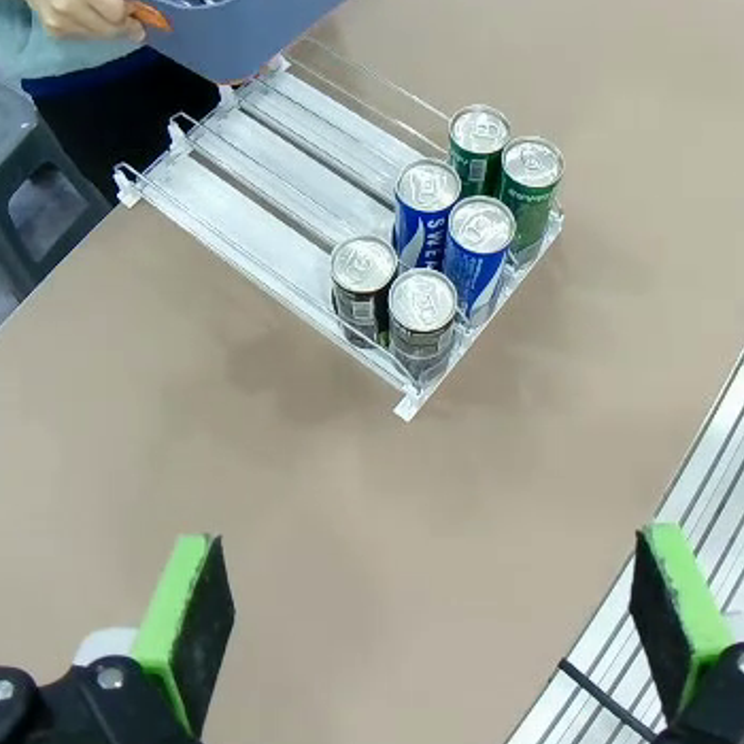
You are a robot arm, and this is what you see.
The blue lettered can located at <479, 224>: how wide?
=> Approx. 4.9 cm.
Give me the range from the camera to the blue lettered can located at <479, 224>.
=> Approx. 58.4 cm.
